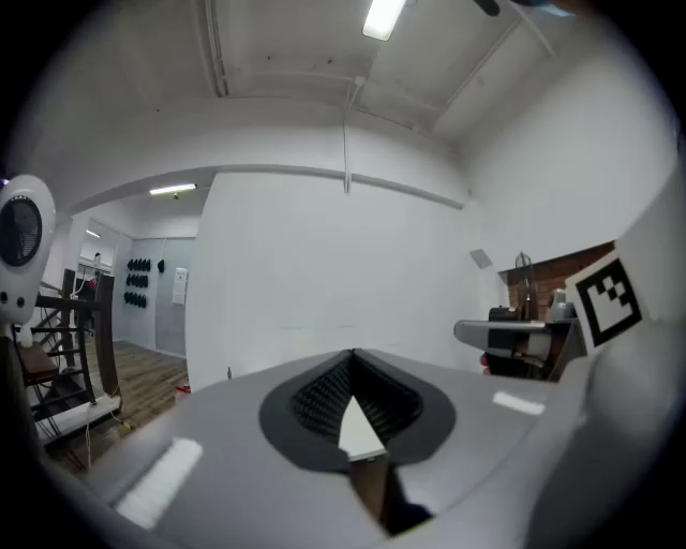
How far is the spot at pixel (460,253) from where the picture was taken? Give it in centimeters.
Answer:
about 129.4 cm
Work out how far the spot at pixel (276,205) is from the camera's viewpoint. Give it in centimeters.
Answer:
about 98.6 cm
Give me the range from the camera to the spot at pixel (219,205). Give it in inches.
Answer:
about 35.3 in
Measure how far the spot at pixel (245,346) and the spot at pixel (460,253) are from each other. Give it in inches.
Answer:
about 70.9 in
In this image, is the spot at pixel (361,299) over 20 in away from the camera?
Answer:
yes
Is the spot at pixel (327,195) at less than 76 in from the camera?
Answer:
yes
